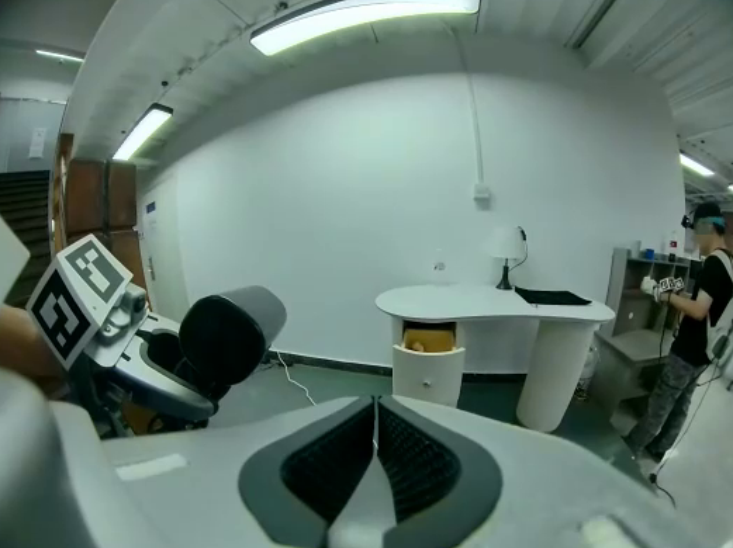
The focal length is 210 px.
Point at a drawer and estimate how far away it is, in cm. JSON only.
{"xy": [424, 375], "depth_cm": 69.4}
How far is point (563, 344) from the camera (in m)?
0.811
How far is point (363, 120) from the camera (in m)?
1.185
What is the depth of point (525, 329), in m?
1.299
